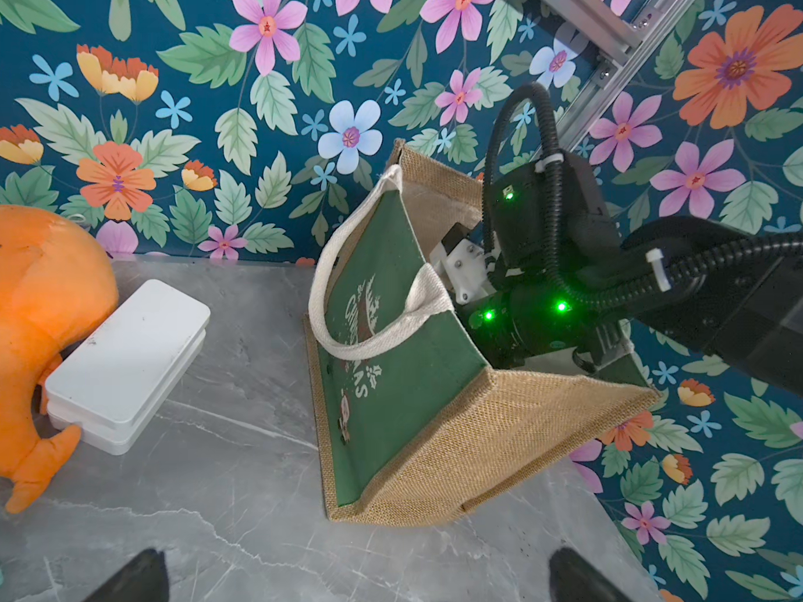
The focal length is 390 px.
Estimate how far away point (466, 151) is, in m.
0.554
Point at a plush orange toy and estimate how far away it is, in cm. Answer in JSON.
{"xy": [20, 277], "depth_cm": 28.8}
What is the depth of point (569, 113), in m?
0.576
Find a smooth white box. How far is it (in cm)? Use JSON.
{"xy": [109, 386], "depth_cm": 30.4}
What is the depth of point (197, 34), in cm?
33.8
